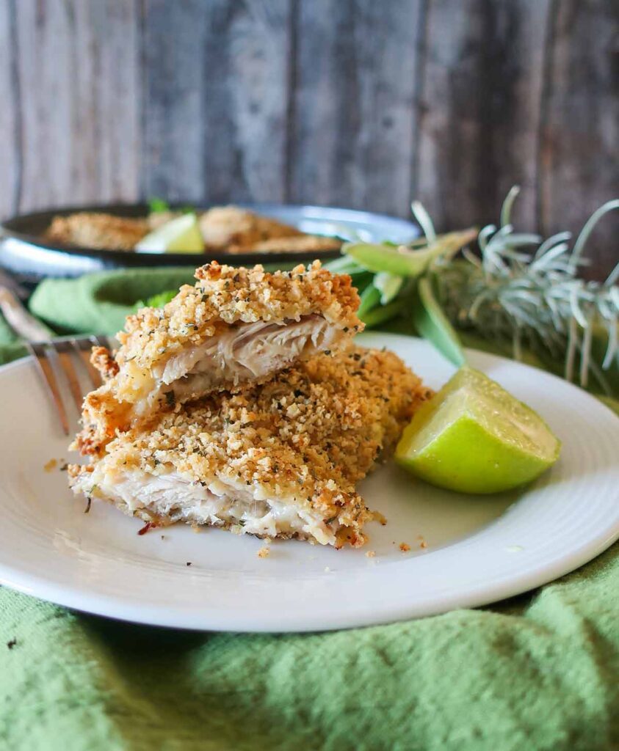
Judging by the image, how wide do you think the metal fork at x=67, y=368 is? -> approximately 0.023 m
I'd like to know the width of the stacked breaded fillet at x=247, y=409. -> approximately 0.089 m
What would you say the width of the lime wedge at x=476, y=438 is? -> approximately 0.040 m
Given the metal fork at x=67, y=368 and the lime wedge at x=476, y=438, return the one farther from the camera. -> the metal fork
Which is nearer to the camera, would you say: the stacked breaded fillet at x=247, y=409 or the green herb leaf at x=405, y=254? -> the stacked breaded fillet
